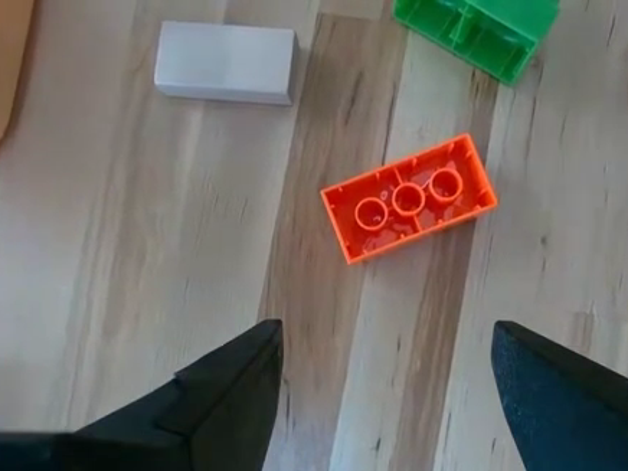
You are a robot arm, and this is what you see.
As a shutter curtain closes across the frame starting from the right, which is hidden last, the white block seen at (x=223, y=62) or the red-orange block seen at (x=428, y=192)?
the white block
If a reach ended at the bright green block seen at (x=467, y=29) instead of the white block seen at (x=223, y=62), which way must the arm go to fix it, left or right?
left
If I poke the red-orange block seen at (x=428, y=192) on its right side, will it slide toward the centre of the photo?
yes
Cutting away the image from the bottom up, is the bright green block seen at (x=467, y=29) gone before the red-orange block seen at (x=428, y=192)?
no
